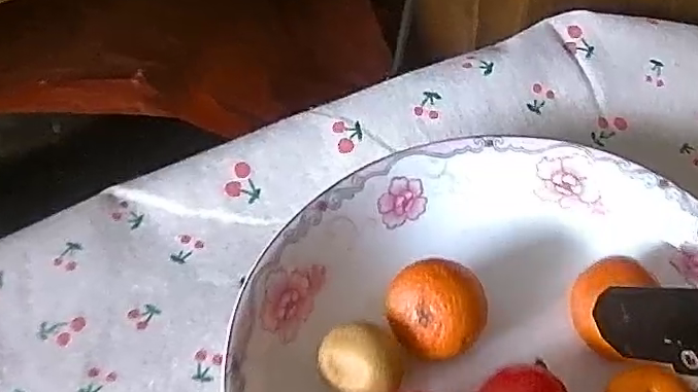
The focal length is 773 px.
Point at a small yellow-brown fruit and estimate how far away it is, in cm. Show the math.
Pixel: (359, 363)
Edges: (318, 353), (406, 371)
Apparent size = √((406 - 318)² + (371 - 353)²) = 90 px
Physical size ≈ 2.8 cm
Distance = focal length × physical size / apparent size = 773 × 2.8 / 90 = 24.0 cm
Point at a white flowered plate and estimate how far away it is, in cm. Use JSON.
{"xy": [511, 196], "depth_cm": 28.2}
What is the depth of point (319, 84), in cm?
42.4
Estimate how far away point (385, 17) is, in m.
0.485
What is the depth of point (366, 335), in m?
0.237
